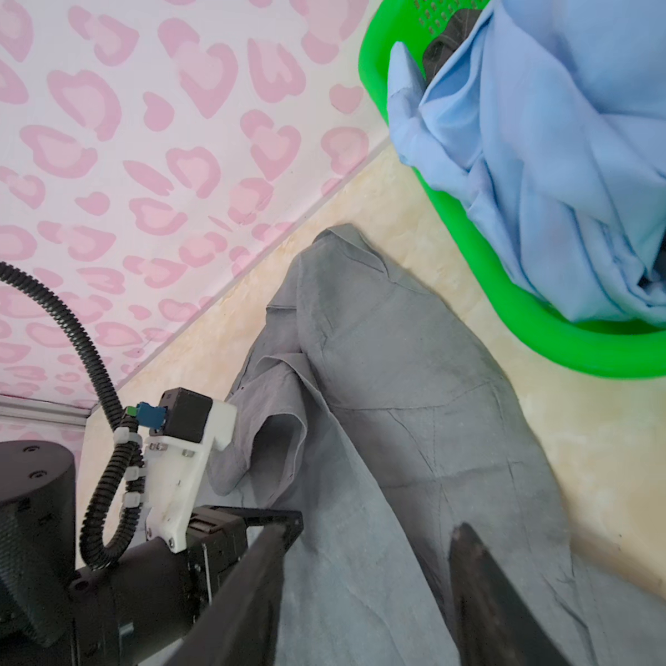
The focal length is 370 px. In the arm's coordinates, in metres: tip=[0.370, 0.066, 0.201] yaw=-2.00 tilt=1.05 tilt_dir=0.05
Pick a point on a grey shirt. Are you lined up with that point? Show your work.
Grey shirt: pixel (408, 404)
Where the gripper would land, going straight down: (549, 523)
Error right in the image: about -0.097 m
Error up in the image: about 0.084 m
Image right, in the arm's axes = (cos(yaw), sin(yaw)) = (cos(-2.00), sin(-2.00)) = (-0.416, -0.909)
Image up, in the arm's axes = (-sin(yaw), cos(yaw)) = (0.909, -0.416)
Move = error right * image right + error up * image up = -0.097 * (-0.416, -0.909) + 0.084 * (0.909, -0.416) = (0.117, 0.053) m
Goal = tip + move = (0.370, 0.066) + (0.117, 0.053) = (0.487, 0.119) m
Length of the move = sqrt(0.117^2 + 0.053^2) = 0.128 m
Lined up (within 0.02 m)? 0.128 >= 0.02, so no
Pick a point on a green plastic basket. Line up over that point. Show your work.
Green plastic basket: pixel (640, 357)
Where the gripper would land, going straight down: (549, 523)
Error right in the image: about 0.067 m
Error up in the image: about 0.060 m
Image right, in the arm's axes = (cos(yaw), sin(yaw)) = (cos(-2.00), sin(-2.00)) = (-0.416, -0.909)
Image up, in the arm's axes = (-sin(yaw), cos(yaw)) = (0.909, -0.416)
Move = error right * image right + error up * image up = 0.067 * (-0.416, -0.909) + 0.060 * (0.909, -0.416) = (0.027, -0.086) m
Goal = tip + move = (0.370, 0.066) + (0.027, -0.086) = (0.397, -0.020) m
Length of the move = sqrt(0.027^2 + (-0.086)^2) = 0.090 m
Lined up already (within 0.02 m)? 0.090 >= 0.02, so no
